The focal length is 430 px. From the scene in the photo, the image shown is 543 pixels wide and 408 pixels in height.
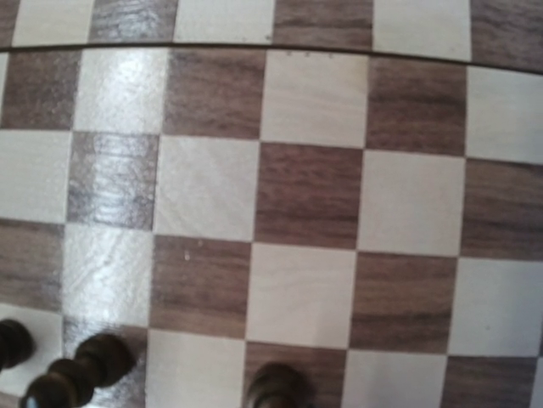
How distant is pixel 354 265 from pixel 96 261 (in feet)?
0.261

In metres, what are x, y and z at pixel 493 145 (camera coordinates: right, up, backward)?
(0.068, 0.018, -0.121)

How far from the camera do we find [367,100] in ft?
0.407

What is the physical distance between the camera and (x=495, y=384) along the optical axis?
0.120m

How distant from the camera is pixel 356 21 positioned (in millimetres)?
125

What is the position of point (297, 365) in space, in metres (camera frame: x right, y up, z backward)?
(0.009, -0.048, -0.125)

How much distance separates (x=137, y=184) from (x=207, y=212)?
2.4 centimetres

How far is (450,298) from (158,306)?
0.088m

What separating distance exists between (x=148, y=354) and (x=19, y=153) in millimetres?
79

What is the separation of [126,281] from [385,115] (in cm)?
9.3

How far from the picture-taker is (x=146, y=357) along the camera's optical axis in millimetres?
129

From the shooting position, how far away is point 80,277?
13.1cm

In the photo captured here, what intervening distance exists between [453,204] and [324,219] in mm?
39

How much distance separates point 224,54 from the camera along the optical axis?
12.8cm

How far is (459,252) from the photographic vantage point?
121mm

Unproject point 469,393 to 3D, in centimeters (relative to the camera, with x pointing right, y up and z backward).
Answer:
(6.3, -5.8, -12.0)

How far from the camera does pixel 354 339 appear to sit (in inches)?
4.87

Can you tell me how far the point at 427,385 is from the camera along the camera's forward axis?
0.399 ft
